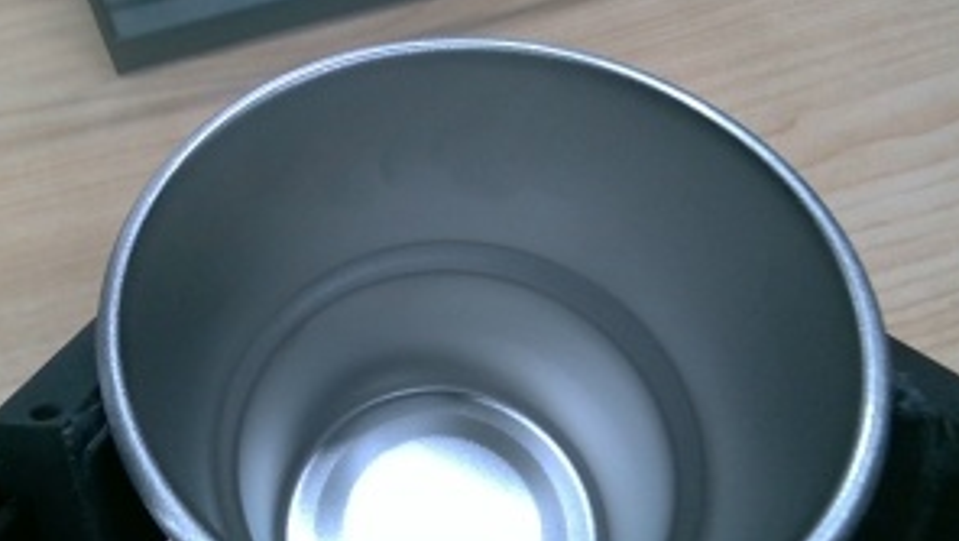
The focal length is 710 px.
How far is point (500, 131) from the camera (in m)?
0.089
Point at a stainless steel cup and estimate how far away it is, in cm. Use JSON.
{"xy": [494, 364], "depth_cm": 11.4}
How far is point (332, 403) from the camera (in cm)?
11.5
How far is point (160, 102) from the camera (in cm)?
22.0
